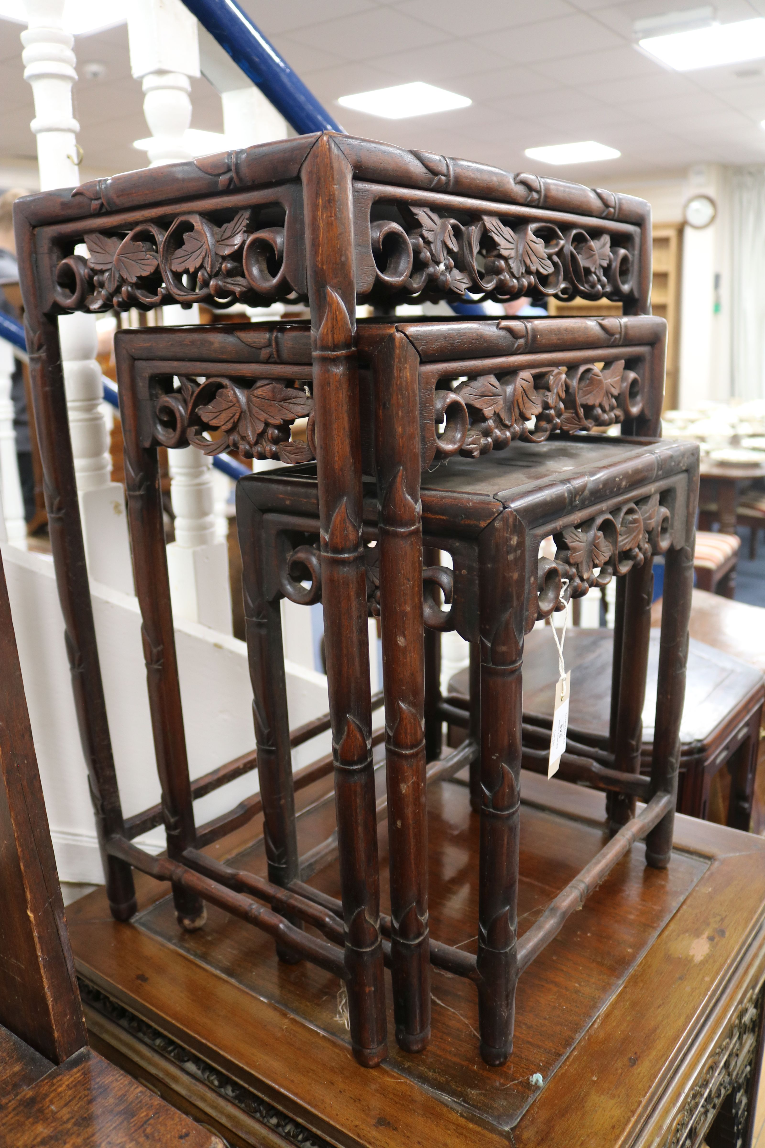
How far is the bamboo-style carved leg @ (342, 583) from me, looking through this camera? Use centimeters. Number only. 86.5
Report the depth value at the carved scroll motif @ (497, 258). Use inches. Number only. 37.3
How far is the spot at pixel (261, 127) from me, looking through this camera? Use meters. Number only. 1.286
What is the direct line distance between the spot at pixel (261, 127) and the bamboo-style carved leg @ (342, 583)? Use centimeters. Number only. 64.6
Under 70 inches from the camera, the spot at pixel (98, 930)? yes
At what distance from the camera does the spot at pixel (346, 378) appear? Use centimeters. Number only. 82.9
